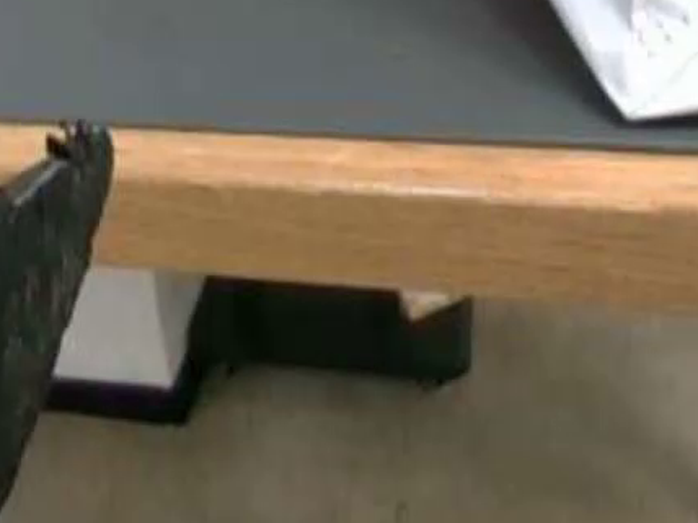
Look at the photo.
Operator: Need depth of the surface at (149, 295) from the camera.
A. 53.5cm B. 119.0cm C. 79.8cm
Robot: B
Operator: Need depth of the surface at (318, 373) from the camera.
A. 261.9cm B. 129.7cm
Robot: B
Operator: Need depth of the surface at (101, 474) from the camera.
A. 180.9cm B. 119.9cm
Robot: B
